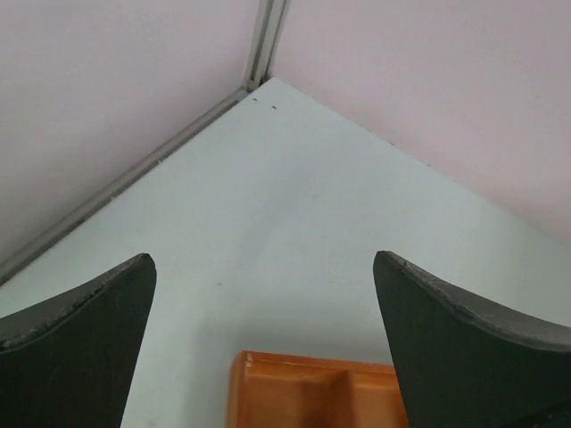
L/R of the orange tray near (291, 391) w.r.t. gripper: right
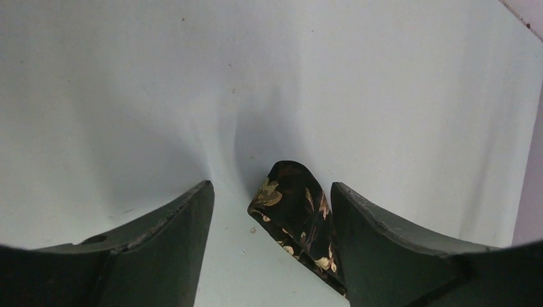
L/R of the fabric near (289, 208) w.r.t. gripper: right
